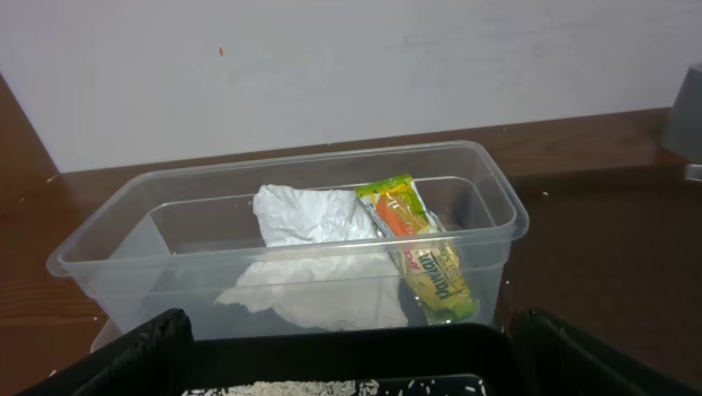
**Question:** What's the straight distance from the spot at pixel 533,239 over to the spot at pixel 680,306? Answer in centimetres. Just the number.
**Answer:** 11.6

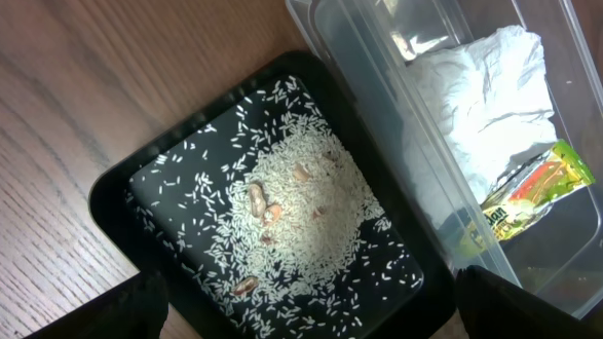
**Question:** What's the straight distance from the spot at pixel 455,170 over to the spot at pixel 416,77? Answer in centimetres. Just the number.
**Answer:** 11.3

